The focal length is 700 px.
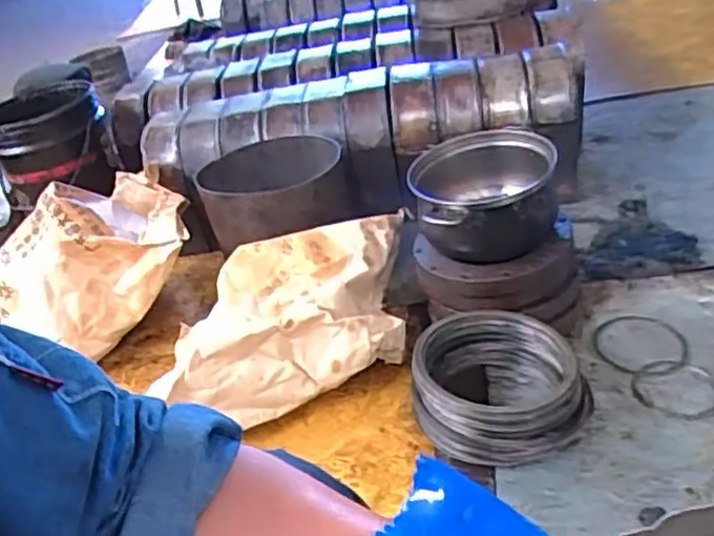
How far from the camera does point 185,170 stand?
1.61 meters

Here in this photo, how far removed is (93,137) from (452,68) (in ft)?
2.94

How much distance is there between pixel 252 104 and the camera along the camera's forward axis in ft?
5.32

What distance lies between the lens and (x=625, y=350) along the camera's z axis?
3.522 feet

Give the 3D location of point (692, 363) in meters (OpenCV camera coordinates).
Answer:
(0.488, 0.139, 1.049)

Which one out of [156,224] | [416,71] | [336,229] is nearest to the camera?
[336,229]

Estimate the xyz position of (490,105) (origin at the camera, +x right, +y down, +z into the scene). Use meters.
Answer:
(0.276, -0.336, 1.468)

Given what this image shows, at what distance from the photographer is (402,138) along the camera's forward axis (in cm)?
152.6

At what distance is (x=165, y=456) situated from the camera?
343 mm

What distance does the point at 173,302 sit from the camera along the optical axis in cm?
148.1

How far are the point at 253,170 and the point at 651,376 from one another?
2.605ft

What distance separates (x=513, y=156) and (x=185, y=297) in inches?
29.20

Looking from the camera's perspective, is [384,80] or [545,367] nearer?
[545,367]

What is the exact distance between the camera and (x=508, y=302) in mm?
1029

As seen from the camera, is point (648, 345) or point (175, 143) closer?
point (648, 345)

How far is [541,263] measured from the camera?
1.00 meters

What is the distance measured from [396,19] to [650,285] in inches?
55.12

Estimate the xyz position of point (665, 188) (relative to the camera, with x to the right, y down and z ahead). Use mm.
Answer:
(618, -159, 1443)

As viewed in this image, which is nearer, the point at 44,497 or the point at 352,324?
the point at 44,497

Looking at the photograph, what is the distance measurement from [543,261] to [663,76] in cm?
139.6

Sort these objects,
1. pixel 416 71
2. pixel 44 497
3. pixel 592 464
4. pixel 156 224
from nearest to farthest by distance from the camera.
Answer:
pixel 44 497, pixel 592 464, pixel 156 224, pixel 416 71

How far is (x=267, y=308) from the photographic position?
42.59 inches

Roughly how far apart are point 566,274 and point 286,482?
2.641 ft
